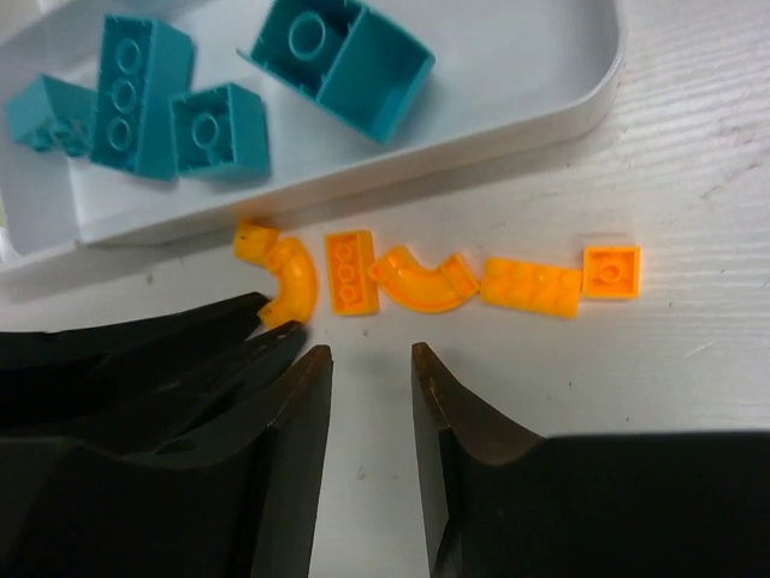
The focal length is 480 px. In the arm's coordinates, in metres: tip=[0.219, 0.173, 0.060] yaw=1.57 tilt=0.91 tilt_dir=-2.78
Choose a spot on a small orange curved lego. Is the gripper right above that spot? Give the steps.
Small orange curved lego: pixel (424, 289)
Going straight down, the gripper lands at: (418, 337)
Error right in the image: about 0.005 m
Error up in the image: about 0.019 m
Image right, in the arm's axes = (cos(yaw), sin(yaw)) = (cos(1.57), sin(1.57)) = (0.001, 1.000)
Image up, in the arm's axes = (-sin(yaw), cos(yaw)) = (-1.000, 0.001)
Move = error right * image right + error up * image up = 0.005 * (0.001, 1.000) + 0.019 * (-1.000, 0.001) = (-0.019, 0.005) m
Goal = tip + move = (0.219, 0.173) + (-0.019, 0.005) = (0.200, 0.178) m
Distance to move = sqrt((-0.019)^2 + 0.005^2) = 0.01965 m
Lined up (within 0.02 m)? 0.01965 < 0.02, so yes
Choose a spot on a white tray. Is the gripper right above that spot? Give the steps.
White tray: pixel (525, 77)
Going straight down, the gripper lands at: (418, 337)
Error right in the image: about 0.042 m
Error up in the image: about 0.090 m
Image right, in the arm's axes = (cos(yaw), sin(yaw)) = (cos(1.57), sin(1.57)) = (0.001, 1.000)
Image up, in the arm's axes = (-sin(yaw), cos(yaw)) = (-1.000, 0.001)
Move = error right * image right + error up * image up = 0.042 * (0.001, 1.000) + 0.090 * (-1.000, 0.001) = (-0.090, 0.042) m
Goal = tip + move = (0.219, 0.173) + (-0.090, 0.042) = (0.129, 0.215) m
Distance to move = sqrt((-0.090)^2 + 0.042^2) = 0.099 m
Lined up (within 0.02 m)? 0.099 >= 0.02, so no
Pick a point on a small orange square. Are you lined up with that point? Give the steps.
Small orange square: pixel (610, 267)
Going straight down, the gripper lands at: (418, 337)
Error right in the image: about 0.069 m
Error up in the image: about 0.026 m
Image right, in the arm's axes = (cos(yaw), sin(yaw)) = (cos(1.57), sin(1.57)) = (0.001, 1.000)
Image up, in the arm's axes = (-sin(yaw), cos(yaw)) = (-1.000, 0.001)
Move = error right * image right + error up * image up = 0.069 * (0.001, 1.000) + 0.026 * (-1.000, 0.001) = (-0.026, 0.069) m
Goal = tip + move = (0.219, 0.173) + (-0.026, 0.069) = (0.193, 0.242) m
Distance to move = sqrt((-0.026)^2 + 0.069^2) = 0.074 m
Lined up (within 0.02 m)? 0.074 >= 0.02, so no
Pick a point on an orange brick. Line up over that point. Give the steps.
Orange brick: pixel (535, 288)
Going straight down, the gripper lands at: (418, 337)
Error right in the image: about 0.046 m
Error up in the image: about 0.019 m
Image right, in the arm's axes = (cos(yaw), sin(yaw)) = (cos(1.57), sin(1.57)) = (0.001, 1.000)
Image up, in the arm's axes = (-sin(yaw), cos(yaw)) = (-1.000, 0.001)
Move = error right * image right + error up * image up = 0.046 * (0.001, 1.000) + 0.019 * (-1.000, 0.001) = (-0.019, 0.046) m
Goal = tip + move = (0.219, 0.173) + (-0.019, 0.046) = (0.200, 0.219) m
Distance to move = sqrt((-0.019)^2 + 0.046^2) = 0.050 m
Lined up before the move (within 0.02 m)? 0.050 >= 0.02, so no
